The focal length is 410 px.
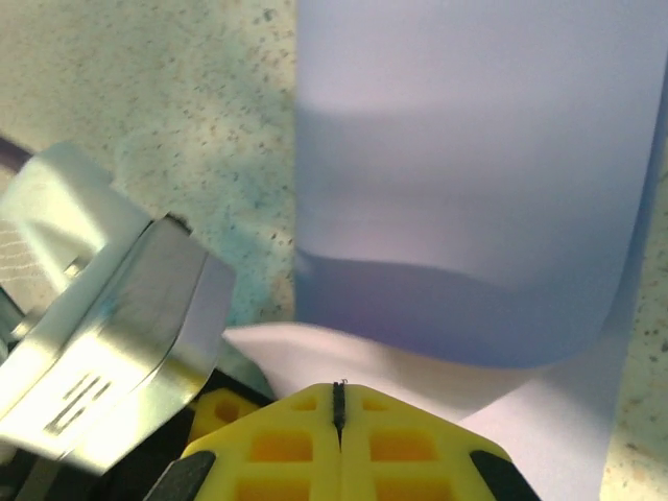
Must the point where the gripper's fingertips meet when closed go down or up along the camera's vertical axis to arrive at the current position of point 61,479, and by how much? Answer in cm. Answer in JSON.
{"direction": "down", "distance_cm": 2.2}

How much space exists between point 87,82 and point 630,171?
292 millimetres

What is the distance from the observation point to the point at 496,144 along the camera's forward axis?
0.332 ft

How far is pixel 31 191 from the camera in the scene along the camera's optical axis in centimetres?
9.6

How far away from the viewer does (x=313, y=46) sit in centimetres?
13.5

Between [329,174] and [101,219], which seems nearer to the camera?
[101,219]

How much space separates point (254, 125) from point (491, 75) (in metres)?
0.091

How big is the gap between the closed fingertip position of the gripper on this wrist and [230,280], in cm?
4.0

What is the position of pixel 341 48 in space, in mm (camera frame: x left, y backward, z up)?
(-2, -127, 65)

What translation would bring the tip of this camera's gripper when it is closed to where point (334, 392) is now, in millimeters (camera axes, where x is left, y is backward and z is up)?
(2, 9, 6)

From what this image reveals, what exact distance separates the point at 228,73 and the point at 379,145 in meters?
0.081

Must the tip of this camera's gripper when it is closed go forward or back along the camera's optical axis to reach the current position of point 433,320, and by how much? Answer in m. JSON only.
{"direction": "forward", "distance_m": 0.025}

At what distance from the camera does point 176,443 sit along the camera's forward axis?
126 millimetres

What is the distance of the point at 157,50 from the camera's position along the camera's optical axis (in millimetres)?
197

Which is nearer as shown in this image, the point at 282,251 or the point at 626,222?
the point at 626,222

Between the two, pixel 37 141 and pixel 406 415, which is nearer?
pixel 406 415

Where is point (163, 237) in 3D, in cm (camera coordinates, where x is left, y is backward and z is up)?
(3.9, -9.2, 0.4)

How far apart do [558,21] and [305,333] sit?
0.109m

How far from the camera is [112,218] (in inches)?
3.57

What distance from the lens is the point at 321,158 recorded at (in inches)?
5.44

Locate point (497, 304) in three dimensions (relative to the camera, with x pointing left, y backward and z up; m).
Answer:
(-0.042, -0.106, -0.013)

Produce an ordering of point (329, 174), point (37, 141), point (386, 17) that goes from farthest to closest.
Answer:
1. point (37, 141)
2. point (329, 174)
3. point (386, 17)

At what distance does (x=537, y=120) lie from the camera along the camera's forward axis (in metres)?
0.095

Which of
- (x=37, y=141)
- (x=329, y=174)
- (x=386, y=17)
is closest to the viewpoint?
(x=386, y=17)

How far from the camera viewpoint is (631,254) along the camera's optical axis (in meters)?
0.086

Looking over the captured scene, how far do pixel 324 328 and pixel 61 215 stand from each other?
0.087m
